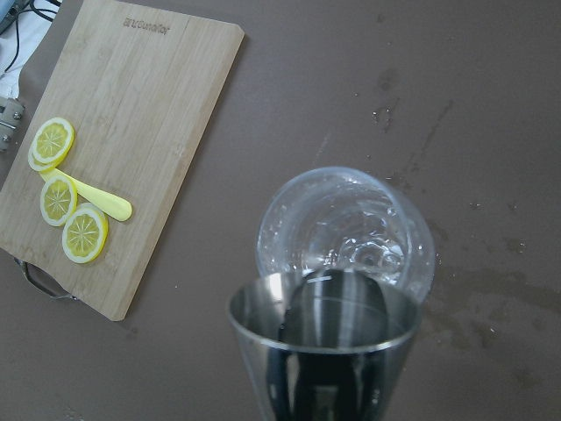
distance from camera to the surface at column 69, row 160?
46.8 cm

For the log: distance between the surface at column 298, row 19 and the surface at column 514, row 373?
36.5 cm

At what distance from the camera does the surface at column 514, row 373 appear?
29.3 cm

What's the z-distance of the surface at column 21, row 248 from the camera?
47.2 cm

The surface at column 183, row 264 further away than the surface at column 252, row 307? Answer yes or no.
yes

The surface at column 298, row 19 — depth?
41.1 cm

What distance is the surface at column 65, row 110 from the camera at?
48.6 cm

